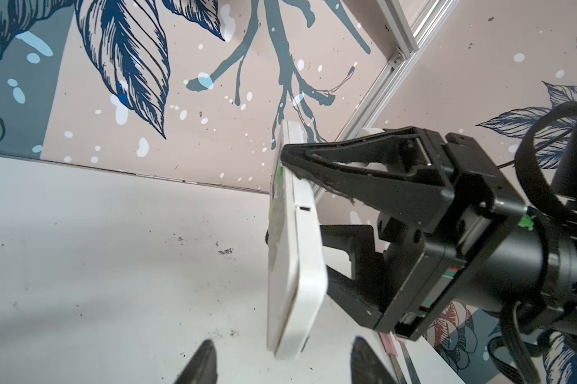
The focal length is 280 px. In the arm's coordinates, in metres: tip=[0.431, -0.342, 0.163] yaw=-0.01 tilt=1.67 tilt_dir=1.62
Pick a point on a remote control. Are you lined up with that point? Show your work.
Remote control: at (295, 257)
Going straight down, the gripper lands: below the picture
Offset right in the picture ≈ -0.006 m
Offset up in the picture ≈ 0.018 m
Picture right, in the arm's axes = (cos(yaw), sin(yaw)) = (cos(-0.01), sin(-0.01)) = (1.000, -0.010)
Picture up, in the arm's axes = (-sin(yaw), cos(yaw)) = (0.010, 1.000)
Move = offset right * picture right + offset up * picture up = -0.006 * (1.000, -0.010) + 0.018 * (0.010, 1.000) = (-0.006, 0.018) m
Goal = tip + move = (0.431, -0.342) + (-0.006, 0.018) = (0.425, -0.324) m
Distance to move = sqrt((-0.006)^2 + 0.018^2) = 0.019 m
Lined up (within 0.02 m)? 0.019 < 0.02, so yes
